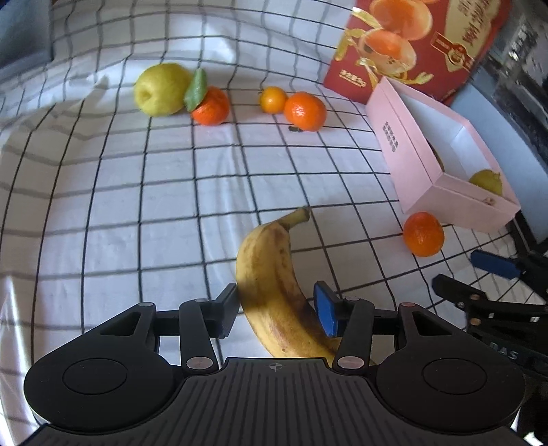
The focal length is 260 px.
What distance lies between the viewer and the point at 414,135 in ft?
0.766

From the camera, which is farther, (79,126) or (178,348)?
(79,126)

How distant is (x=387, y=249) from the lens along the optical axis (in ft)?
0.720

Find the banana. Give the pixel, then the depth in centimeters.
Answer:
(274, 284), 13.4 centimeters

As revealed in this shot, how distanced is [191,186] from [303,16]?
0.321m

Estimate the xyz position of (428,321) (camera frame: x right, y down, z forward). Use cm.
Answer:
(5.6, 3.5, 7.7)

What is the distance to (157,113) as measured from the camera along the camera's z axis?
22.2 centimetres

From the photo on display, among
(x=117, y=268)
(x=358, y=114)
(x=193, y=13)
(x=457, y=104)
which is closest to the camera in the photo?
(x=117, y=268)

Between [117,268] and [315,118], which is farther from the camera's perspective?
[315,118]

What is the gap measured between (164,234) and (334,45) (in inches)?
15.46

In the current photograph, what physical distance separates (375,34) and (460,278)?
0.331m

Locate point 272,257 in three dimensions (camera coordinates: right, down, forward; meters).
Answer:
(-0.001, 0.017, 0.143)

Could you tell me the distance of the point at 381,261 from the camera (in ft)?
0.692

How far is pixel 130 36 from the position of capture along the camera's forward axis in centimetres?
21.8

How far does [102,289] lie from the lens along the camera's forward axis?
0.146m

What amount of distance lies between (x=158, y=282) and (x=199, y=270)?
0.099ft

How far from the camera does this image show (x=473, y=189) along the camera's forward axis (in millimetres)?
209

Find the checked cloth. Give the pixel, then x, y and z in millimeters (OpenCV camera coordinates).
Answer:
(120, 205), at (-126, -17, 182)

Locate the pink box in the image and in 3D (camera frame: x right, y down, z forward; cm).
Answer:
(427, 161), at (15.0, -6.4, 21.4)

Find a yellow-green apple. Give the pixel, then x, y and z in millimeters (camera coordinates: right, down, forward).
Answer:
(160,89), at (-109, -131, 203)

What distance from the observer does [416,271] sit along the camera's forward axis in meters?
0.215
